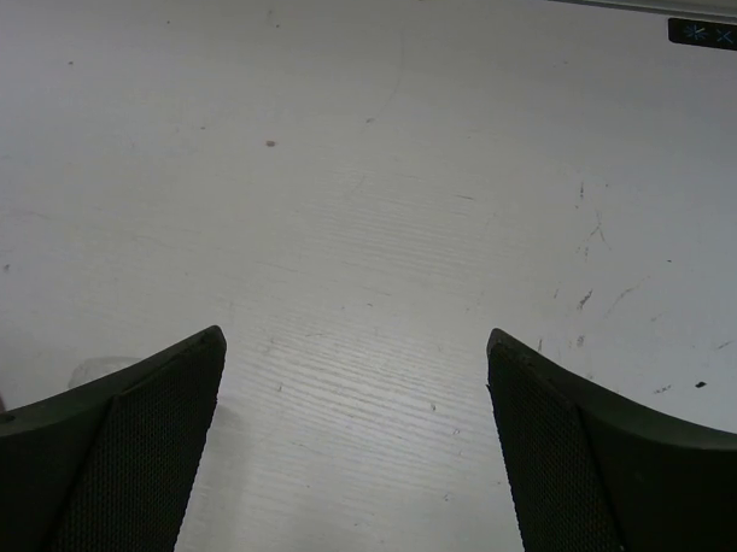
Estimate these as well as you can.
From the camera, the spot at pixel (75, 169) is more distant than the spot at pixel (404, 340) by 0.080 metres.
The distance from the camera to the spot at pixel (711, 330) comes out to 0.253 metres.
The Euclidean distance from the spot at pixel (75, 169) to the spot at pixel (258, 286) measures 0.177 metres.
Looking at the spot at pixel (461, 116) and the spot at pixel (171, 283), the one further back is the spot at pixel (461, 116).
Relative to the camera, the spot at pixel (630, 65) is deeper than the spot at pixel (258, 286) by 0.085 metres.
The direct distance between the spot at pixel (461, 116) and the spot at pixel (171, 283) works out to 0.231 metres.
